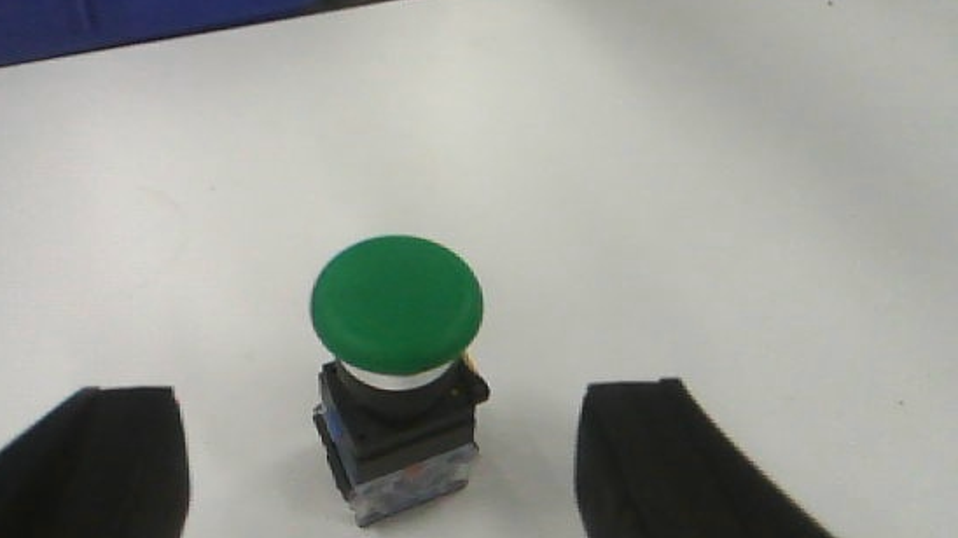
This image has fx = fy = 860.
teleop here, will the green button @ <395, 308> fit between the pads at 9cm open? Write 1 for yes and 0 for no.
1
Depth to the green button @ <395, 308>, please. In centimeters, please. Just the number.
18.6
